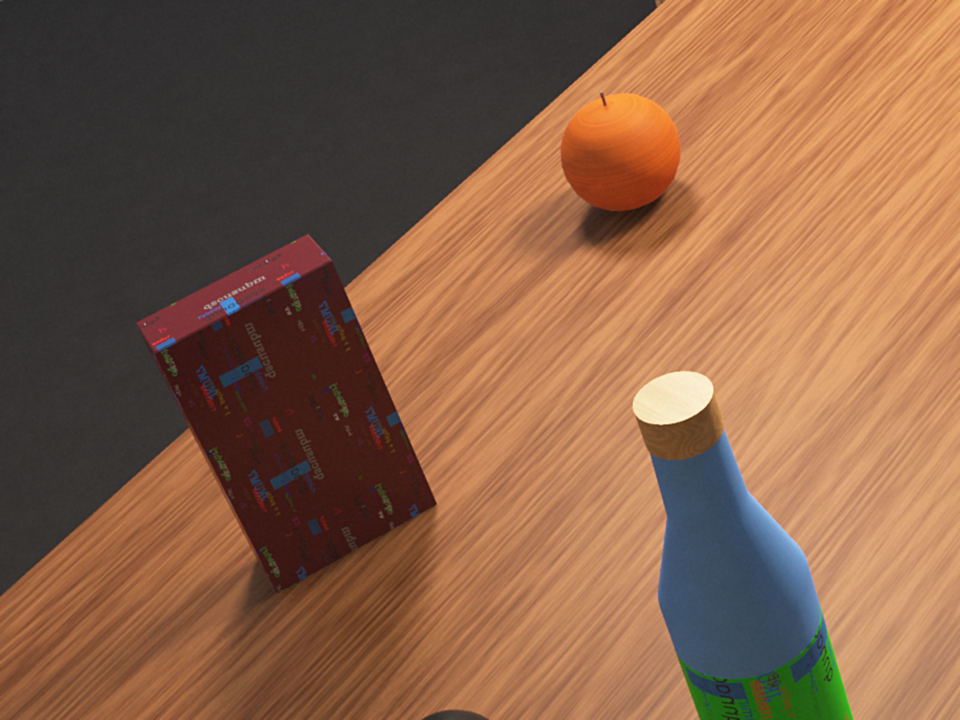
<question>Which is farther from the spot the photo was taken from, the box at x=290, y=410 or the bottle at x=731, y=573?</question>
<answer>The box.</answer>
<question>i need the depth for point x=674, y=619</question>
<answer>71.7 cm.</answer>
<question>closer one? point x=321, y=469 / point x=416, y=362</question>
<answer>Point x=321, y=469.</answer>
<question>Do you think point x=158, y=363 or point x=633, y=288 is closer to the camera?</question>
<answer>Point x=158, y=363.</answer>
<question>depth from camera for point x=647, y=617</question>
<answer>92.9 cm.</answer>
<question>How far is the box at x=290, y=410 located from point x=633, y=288?</question>
<answer>27.6 cm.</answer>
